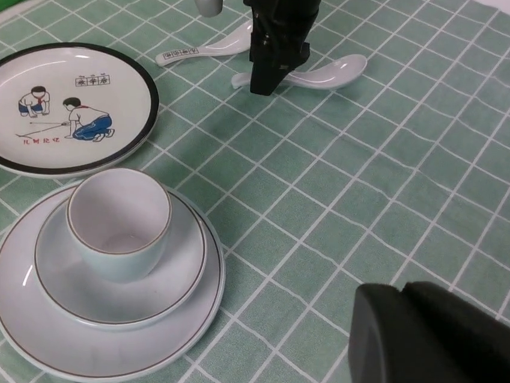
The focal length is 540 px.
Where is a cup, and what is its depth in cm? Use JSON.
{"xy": [119, 202], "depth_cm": 40.3}
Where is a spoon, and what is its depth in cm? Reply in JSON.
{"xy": [340, 72], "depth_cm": 58.8}
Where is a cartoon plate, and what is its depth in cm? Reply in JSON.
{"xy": [60, 105], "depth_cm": 55.6}
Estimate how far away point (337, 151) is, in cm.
54.2
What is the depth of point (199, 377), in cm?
39.2
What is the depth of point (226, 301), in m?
0.43
